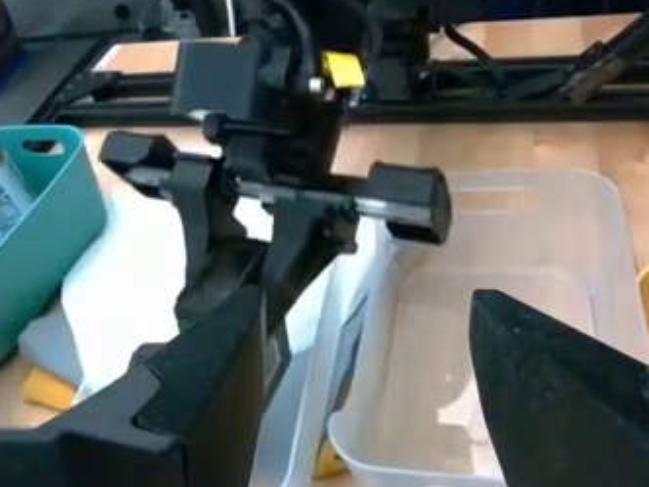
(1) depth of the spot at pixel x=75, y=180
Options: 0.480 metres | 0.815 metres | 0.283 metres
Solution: 0.480 metres
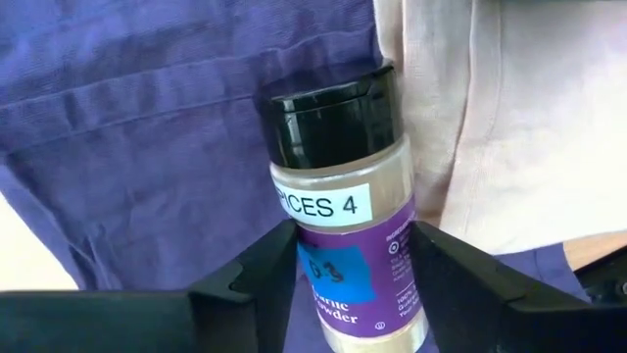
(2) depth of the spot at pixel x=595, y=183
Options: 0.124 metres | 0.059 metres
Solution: 0.124 metres
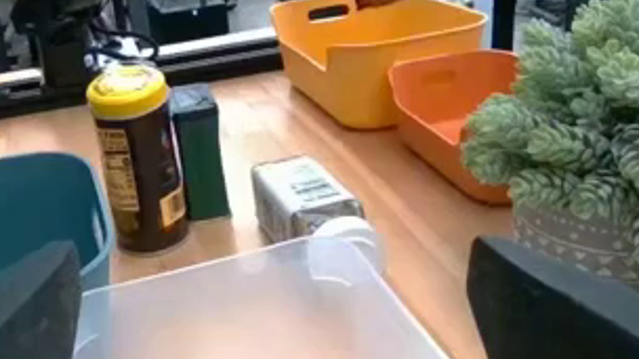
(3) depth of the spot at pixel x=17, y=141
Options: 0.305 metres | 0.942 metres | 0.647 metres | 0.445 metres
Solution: 0.647 metres
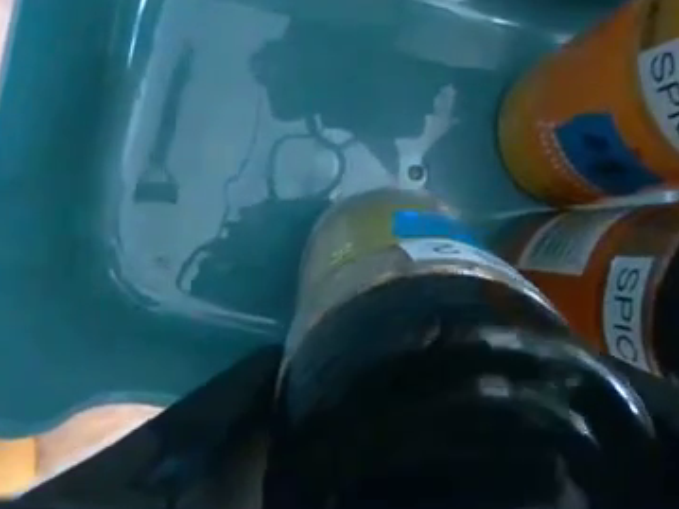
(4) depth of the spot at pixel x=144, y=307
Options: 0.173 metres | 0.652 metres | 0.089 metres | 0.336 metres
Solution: 0.173 metres
